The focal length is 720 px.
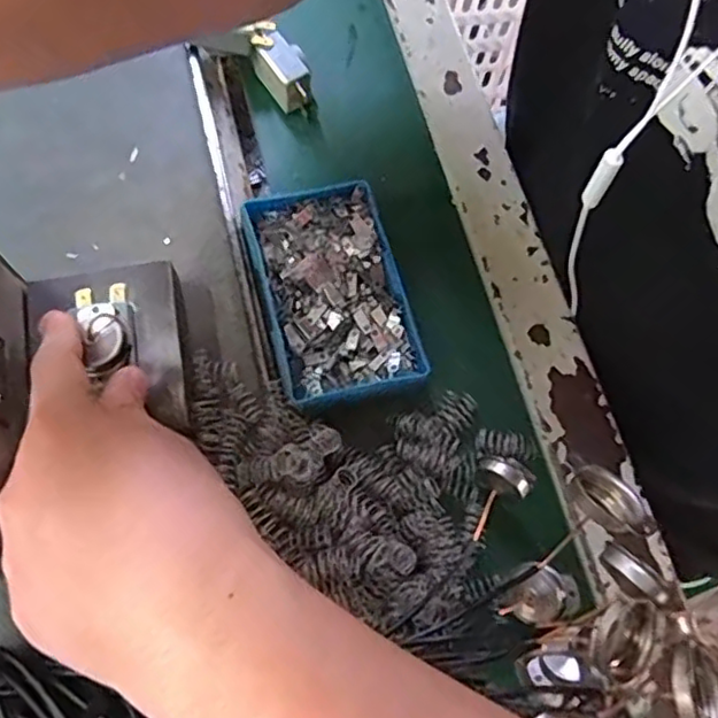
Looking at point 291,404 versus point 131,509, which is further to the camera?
point 291,404

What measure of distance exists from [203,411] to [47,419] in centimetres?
9.4

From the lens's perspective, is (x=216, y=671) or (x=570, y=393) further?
(x=570, y=393)

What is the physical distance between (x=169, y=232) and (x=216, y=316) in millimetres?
53

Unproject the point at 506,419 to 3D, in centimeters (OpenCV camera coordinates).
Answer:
(7.6, 3.1, 37.7)

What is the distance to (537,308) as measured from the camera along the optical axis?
38.7cm

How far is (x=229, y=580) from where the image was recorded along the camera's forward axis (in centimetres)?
19.6

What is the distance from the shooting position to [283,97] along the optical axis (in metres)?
0.41

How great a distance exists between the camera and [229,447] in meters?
0.31

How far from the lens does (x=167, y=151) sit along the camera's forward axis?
37.0cm

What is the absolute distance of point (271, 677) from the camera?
0.607ft

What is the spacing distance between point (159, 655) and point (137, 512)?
3.8 centimetres

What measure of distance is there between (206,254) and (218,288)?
0.02 metres

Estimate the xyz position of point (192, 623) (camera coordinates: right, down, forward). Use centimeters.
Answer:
(-4.4, 6.9, 19.0)

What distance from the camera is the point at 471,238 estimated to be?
1.312ft

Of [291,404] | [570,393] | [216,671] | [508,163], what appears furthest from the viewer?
[508,163]

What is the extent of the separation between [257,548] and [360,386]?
14.8 centimetres

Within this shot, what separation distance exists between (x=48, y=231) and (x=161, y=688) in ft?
0.80

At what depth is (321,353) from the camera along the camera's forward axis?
36.0 centimetres

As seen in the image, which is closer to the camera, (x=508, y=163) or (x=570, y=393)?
(x=570, y=393)

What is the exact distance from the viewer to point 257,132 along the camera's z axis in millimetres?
421

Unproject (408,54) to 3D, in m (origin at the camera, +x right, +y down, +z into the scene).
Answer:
(0.030, -0.188, 0.435)

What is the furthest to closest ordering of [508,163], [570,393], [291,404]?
[508,163] > [570,393] > [291,404]
